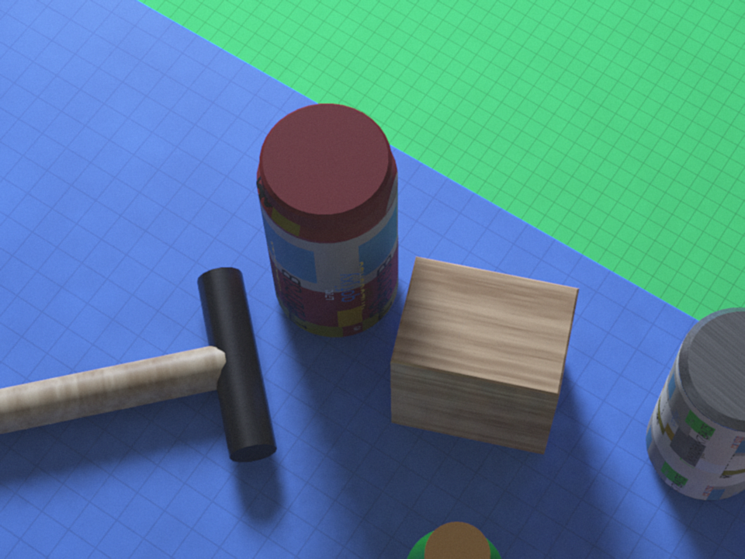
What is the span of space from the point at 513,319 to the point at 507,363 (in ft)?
0.082

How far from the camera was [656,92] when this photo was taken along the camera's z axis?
1.922 meters

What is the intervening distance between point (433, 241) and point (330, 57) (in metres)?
1.050

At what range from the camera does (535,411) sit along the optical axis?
2.689ft

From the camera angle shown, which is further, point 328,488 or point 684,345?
point 328,488

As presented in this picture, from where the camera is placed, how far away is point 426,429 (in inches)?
34.82

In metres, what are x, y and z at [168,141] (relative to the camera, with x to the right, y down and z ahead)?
(-0.126, -0.085, 0.968)

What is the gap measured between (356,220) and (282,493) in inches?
7.00

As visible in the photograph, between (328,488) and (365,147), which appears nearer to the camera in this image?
(365,147)

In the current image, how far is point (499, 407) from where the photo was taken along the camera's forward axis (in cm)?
82.7

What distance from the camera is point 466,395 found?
822mm

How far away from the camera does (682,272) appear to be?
182.0 cm

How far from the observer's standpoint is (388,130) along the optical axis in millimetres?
1906

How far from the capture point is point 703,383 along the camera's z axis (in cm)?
76.5

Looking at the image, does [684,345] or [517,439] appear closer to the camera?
[684,345]

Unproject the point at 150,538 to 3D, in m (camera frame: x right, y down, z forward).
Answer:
(-0.122, 0.142, 0.862)

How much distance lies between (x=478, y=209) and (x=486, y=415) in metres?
0.154
